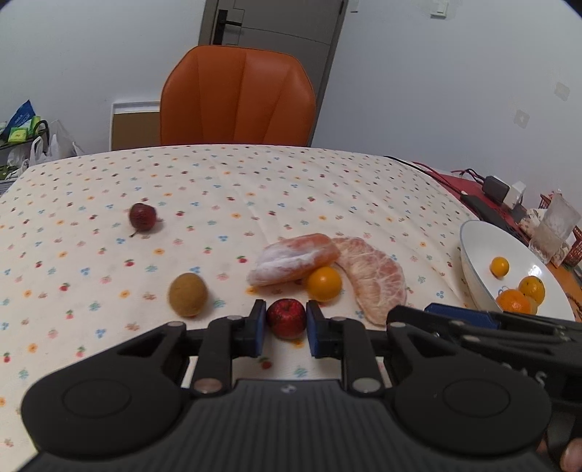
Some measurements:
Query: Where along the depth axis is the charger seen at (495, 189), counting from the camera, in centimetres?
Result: I'd estimate 49.2 centimetres.
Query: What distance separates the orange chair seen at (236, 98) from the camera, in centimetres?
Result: Looks like 78.1 centimetres.
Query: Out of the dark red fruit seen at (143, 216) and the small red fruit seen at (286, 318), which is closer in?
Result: I'd say the small red fruit.
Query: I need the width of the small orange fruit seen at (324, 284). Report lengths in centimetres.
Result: 2.6 centimetres
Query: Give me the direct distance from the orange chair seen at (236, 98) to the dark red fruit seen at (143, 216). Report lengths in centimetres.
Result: Around 73.6 centimetres.
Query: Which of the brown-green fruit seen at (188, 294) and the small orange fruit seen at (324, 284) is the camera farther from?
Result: Farther: the small orange fruit
